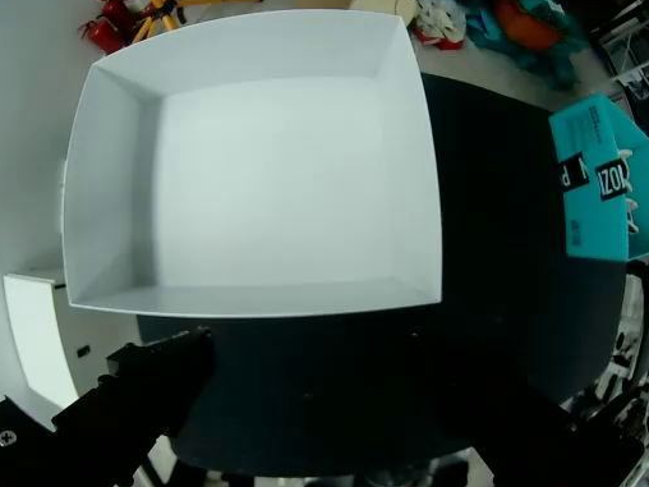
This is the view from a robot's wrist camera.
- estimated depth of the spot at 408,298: 0.237 m
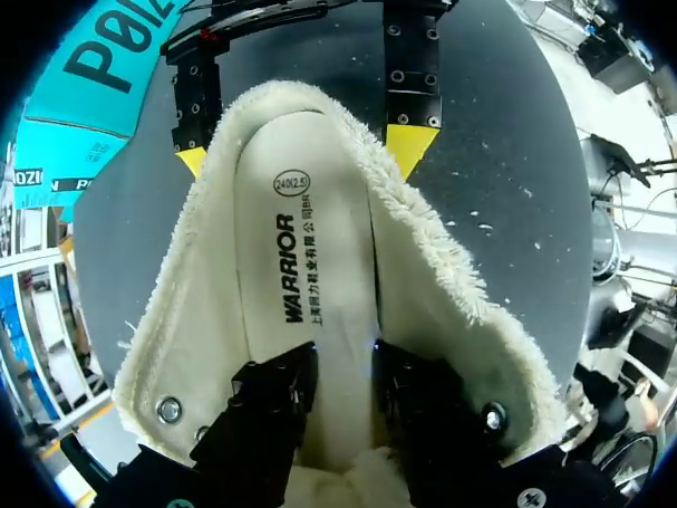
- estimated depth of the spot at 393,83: 0.067 m
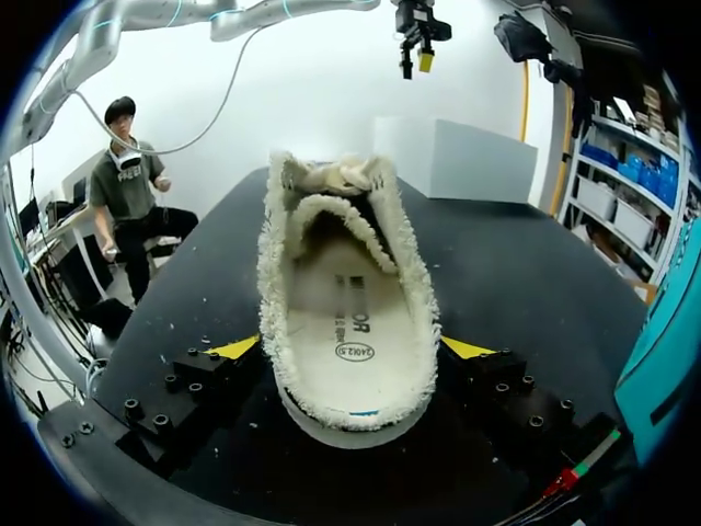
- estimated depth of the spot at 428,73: 1.165 m
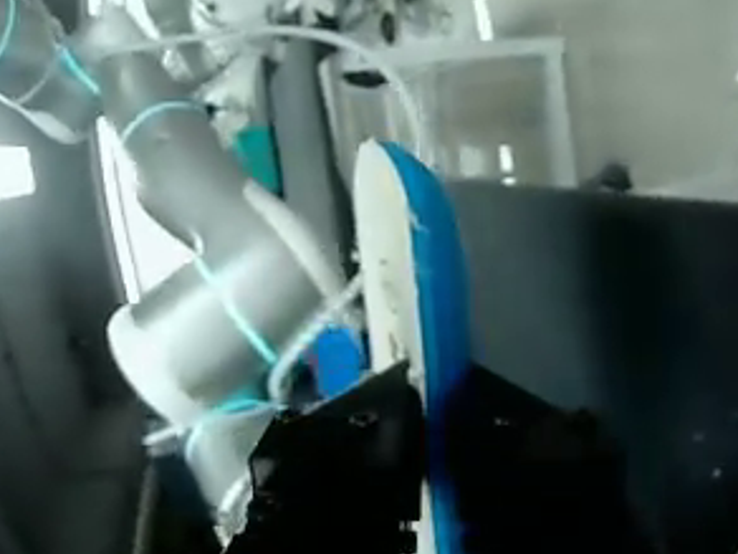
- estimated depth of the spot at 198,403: 0.354 m
